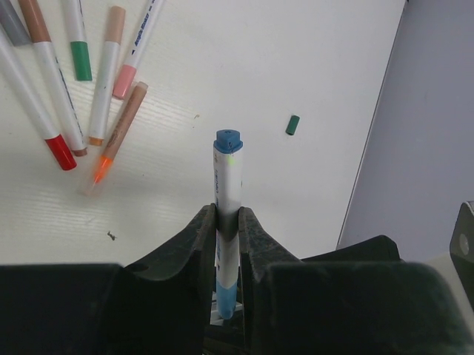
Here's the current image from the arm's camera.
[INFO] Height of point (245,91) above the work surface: 0 cm
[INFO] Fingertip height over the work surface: 18 cm
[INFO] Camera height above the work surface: 28 cm
